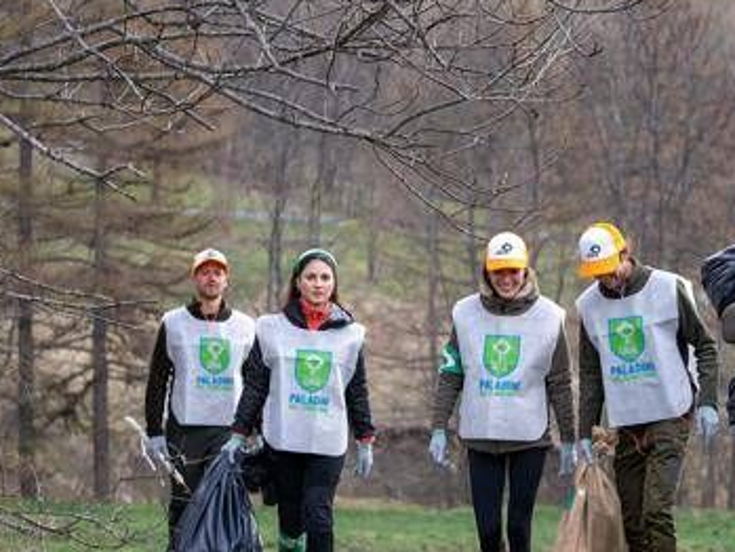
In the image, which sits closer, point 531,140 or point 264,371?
point 264,371

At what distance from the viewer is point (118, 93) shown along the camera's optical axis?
12074 mm

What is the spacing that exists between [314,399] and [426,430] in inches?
1455

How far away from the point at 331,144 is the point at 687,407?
37.9m

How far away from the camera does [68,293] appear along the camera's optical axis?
12422 millimetres

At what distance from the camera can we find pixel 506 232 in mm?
10735

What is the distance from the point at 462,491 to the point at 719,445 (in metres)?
7.04

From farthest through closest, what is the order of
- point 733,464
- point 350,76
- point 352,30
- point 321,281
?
point 733,464, point 350,76, point 321,281, point 352,30

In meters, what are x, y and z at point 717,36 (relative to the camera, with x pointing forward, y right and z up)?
(50.17, 8.91, 6.09)

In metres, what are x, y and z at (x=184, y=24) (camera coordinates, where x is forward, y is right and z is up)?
(10.40, -0.96, 1.32)

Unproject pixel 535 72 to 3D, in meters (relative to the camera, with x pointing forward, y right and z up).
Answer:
(10.22, 0.87, 1.05)

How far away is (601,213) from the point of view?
45911 millimetres

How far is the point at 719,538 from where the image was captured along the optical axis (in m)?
30.5

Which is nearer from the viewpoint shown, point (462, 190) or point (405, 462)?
point (462, 190)

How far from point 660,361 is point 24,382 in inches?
759

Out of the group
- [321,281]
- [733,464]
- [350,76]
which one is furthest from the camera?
[733,464]

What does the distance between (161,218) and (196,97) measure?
26.1 metres

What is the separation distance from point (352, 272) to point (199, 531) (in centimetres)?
4781

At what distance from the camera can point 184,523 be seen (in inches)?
402

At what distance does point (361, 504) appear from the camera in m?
39.7

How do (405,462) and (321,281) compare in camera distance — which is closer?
(321,281)

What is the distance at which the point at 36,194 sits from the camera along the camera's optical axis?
34801 millimetres

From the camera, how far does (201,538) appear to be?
10118mm
